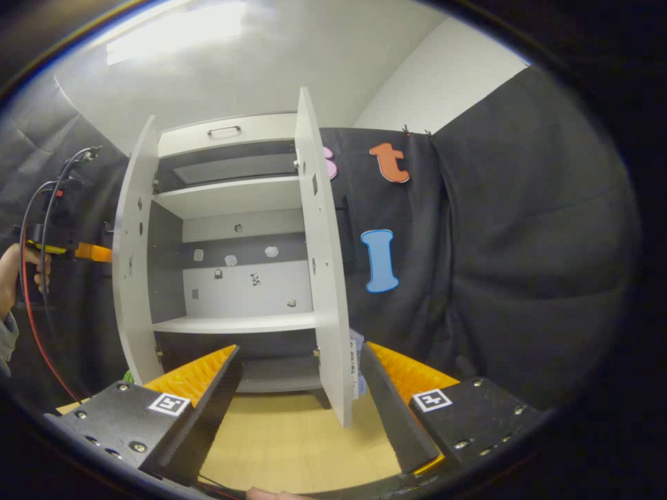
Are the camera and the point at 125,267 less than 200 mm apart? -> No.
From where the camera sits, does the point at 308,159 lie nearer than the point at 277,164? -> Yes.
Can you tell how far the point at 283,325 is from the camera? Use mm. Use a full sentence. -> In this image, the depth of the point at 283,325 is roughly 519 mm.
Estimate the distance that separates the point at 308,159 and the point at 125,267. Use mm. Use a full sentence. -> The point at 308,159 and the point at 125,267 sit about 481 mm from each other.
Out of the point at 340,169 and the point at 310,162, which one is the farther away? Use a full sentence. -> Between the point at 340,169 and the point at 310,162, the more distant from the lens is the point at 340,169.
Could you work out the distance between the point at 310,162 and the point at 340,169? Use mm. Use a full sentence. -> The real-world distance between the point at 310,162 and the point at 340,169 is approximately 660 mm.
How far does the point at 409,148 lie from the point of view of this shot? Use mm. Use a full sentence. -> Looking through the camera, the point at 409,148 is about 1107 mm away.
